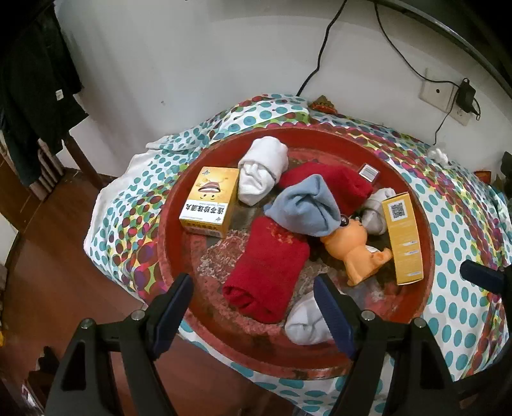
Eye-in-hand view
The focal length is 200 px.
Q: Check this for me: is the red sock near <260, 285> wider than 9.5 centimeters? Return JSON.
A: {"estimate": false}
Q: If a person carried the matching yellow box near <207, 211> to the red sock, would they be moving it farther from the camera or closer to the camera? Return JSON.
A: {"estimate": "closer"}
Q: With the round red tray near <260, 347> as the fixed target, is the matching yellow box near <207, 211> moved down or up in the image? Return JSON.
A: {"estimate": "down"}
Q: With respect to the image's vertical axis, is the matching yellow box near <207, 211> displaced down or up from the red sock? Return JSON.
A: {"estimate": "up"}
